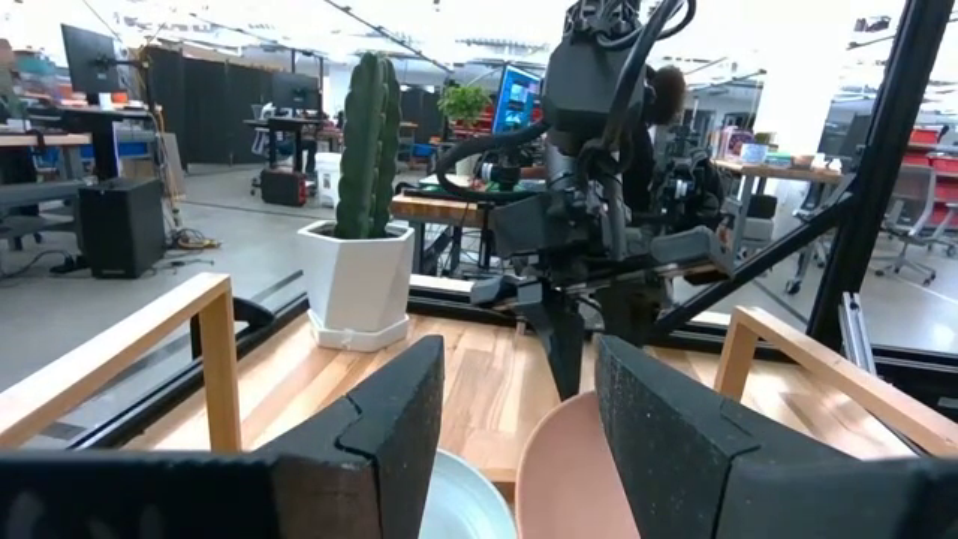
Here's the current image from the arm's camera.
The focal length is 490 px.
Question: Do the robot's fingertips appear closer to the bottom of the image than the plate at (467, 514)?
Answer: No.

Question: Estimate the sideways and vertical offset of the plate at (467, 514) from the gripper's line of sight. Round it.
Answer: 2 cm to the left and 22 cm down, roughly.

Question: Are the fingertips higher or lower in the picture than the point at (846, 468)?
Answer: The fingertips are higher in the picture.

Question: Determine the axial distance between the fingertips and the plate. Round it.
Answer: Still 16 cm.

